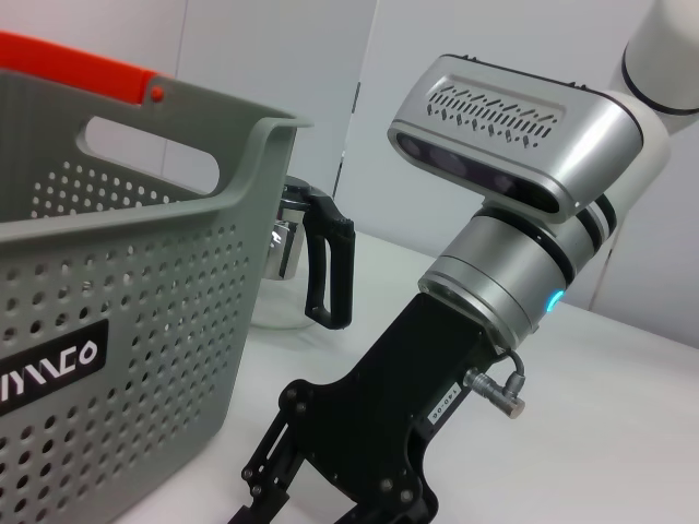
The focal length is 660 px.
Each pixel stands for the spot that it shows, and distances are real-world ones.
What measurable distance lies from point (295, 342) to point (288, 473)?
0.245 m

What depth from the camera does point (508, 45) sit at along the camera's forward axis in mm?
854

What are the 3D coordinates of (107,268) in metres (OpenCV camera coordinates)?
(-0.086, 0.001, 0.246)

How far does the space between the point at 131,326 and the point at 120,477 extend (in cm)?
7.9

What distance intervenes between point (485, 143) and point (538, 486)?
26.3cm

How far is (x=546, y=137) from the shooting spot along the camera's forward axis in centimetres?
26.7

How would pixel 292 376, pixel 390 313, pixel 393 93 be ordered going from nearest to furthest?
pixel 292 376 < pixel 390 313 < pixel 393 93

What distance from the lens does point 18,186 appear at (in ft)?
1.501

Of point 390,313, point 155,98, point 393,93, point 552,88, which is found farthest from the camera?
point 393,93

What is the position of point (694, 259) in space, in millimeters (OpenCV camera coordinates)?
(429, -8, 820)

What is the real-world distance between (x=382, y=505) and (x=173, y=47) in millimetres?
469

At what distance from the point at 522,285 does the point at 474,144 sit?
0.072m

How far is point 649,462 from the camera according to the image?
51.1cm

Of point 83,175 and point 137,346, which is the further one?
point 83,175

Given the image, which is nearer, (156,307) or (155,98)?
(156,307)

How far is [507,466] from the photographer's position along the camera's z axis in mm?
453

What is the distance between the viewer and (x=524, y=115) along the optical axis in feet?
0.899

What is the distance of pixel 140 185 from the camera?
17.05 inches

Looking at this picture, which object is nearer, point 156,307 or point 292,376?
point 156,307

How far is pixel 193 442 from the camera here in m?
0.362

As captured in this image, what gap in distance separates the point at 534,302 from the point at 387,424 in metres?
0.090

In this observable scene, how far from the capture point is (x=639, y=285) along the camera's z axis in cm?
85.2

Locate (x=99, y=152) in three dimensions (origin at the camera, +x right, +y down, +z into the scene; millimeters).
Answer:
(-203, -96, 563)
